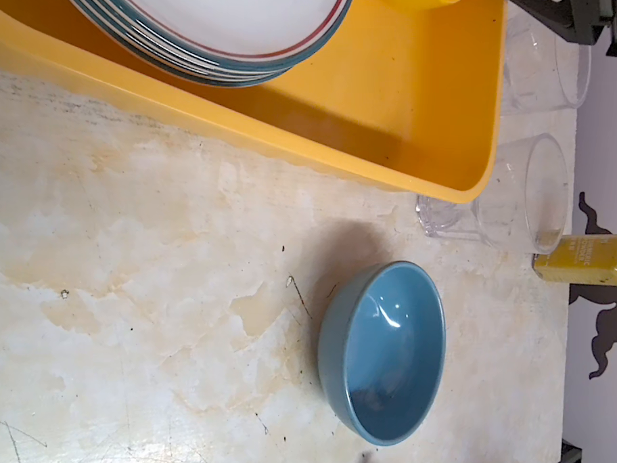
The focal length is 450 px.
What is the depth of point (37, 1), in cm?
19.9
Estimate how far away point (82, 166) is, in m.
0.22
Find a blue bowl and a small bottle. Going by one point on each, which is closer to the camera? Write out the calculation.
Blue bowl: pixel (381, 348), depth ≈ 35.2 cm
Small bottle: pixel (589, 258), depth ≈ 50.6 cm
Compare the depths: 35.2 < 50.6
Closer: blue bowl
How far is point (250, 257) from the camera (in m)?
0.28
